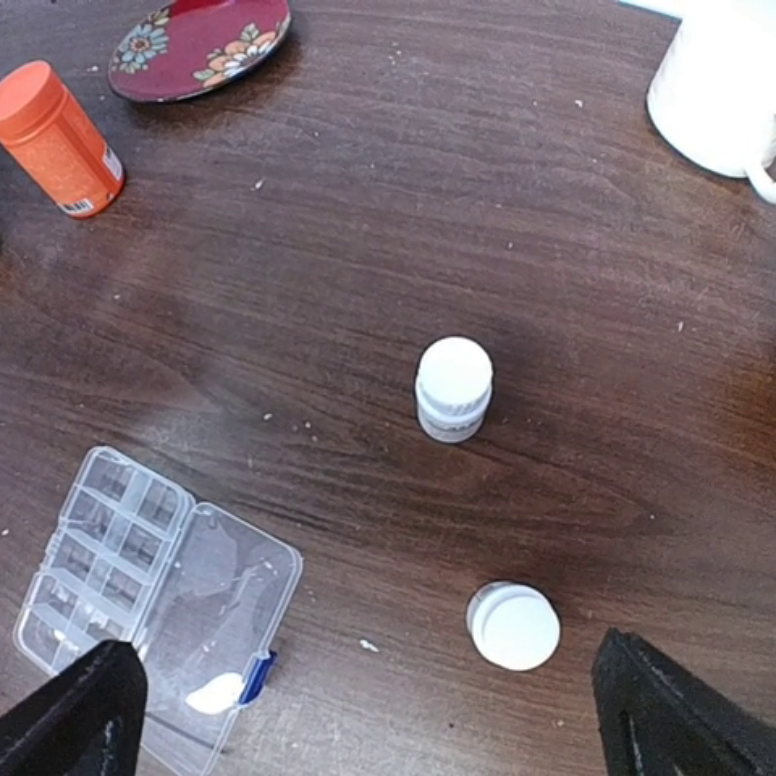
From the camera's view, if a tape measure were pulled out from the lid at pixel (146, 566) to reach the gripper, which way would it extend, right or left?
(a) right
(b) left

a

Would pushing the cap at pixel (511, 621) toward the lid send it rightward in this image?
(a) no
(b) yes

a

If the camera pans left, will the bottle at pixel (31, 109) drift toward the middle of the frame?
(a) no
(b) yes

b

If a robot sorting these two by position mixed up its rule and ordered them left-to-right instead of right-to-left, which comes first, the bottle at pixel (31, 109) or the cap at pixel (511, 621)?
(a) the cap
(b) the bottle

b

